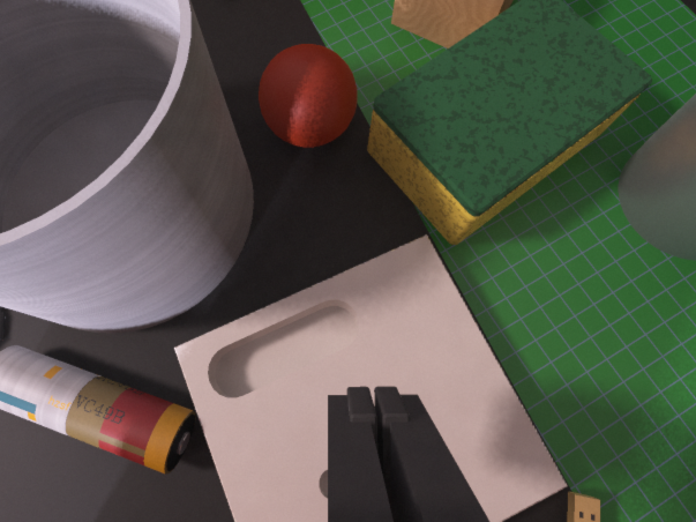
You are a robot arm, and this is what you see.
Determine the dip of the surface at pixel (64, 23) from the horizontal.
90 deg.

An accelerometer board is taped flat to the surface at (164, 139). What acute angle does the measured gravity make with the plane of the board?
0 deg.

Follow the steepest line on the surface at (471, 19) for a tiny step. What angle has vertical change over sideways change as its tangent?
90 deg.

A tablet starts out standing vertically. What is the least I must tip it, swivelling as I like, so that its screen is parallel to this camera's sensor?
73 deg.

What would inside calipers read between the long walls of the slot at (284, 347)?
0.7 in.

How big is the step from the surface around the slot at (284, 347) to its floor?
0.5 in.

